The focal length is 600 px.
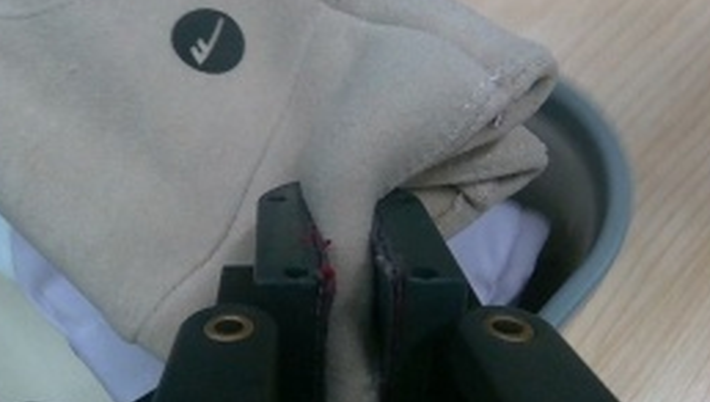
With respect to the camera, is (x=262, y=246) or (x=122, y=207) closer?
(x=262, y=246)

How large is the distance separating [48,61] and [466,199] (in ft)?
0.33

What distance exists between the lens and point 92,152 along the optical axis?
124 millimetres

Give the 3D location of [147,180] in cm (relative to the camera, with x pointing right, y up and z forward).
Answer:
(-4.4, 0.4, 12.2)

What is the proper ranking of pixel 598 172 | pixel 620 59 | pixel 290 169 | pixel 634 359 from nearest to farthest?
pixel 290 169, pixel 598 172, pixel 634 359, pixel 620 59

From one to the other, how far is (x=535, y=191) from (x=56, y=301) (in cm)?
13.2

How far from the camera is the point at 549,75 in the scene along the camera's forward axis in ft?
0.36

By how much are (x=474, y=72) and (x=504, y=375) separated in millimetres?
55

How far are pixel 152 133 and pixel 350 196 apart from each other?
53mm

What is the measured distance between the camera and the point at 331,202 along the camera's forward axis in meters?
0.10

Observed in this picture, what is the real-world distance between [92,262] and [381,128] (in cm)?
6.5

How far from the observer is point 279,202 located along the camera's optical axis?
10.2 cm

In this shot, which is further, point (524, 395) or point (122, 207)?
point (122, 207)

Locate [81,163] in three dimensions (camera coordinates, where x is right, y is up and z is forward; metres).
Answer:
(-0.060, 0.008, 0.124)

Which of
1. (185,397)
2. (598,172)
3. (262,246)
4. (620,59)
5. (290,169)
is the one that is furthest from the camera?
(620,59)

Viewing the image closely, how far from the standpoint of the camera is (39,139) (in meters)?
0.13

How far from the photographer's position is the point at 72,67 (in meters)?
0.13

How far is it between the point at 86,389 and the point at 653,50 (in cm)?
25.8

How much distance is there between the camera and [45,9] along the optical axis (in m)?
0.14

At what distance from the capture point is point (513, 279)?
0.495 ft

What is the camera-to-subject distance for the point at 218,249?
0.375 ft

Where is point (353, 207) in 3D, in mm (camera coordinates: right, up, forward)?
(-1, -1, 98)

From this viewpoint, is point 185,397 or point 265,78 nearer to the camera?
point 185,397
